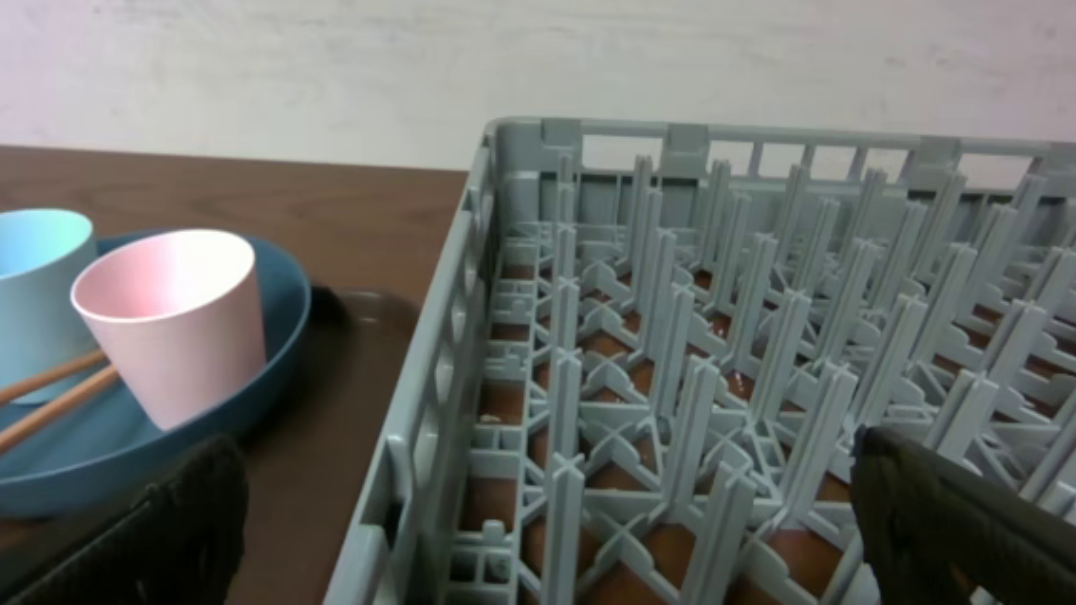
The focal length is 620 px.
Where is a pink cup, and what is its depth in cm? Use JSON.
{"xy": [196, 338], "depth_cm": 26.6}
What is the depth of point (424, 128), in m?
0.593
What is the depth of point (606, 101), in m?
0.565
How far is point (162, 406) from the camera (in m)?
0.288
